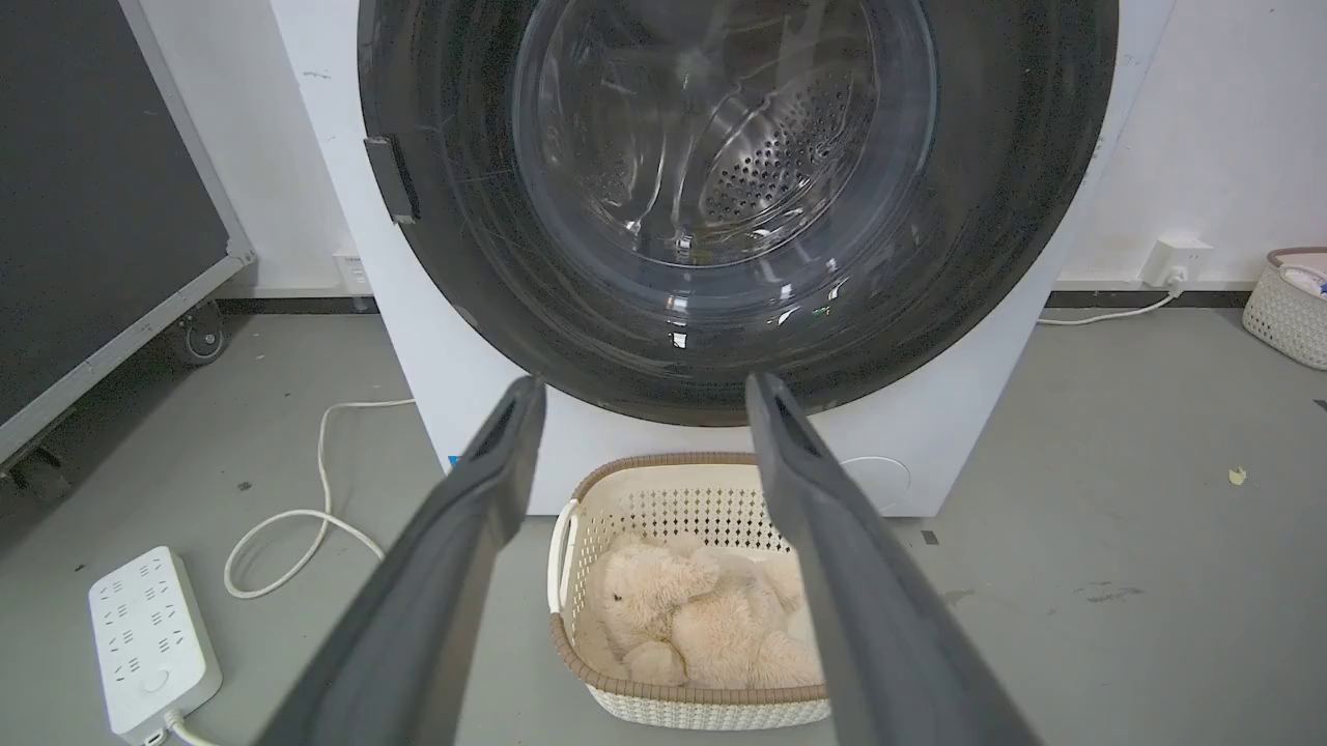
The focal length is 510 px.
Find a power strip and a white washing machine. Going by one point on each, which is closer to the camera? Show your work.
Power strip: at (153, 646), depth: about 52.0 cm
White washing machine: at (684, 193), depth: about 43.1 cm
Depths: 43.1 < 52.0
Closer to the camera: white washing machine
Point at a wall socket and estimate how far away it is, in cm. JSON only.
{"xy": [1177, 252], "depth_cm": 92.1}
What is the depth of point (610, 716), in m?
0.487
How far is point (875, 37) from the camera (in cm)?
34.4
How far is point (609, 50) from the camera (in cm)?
36.0
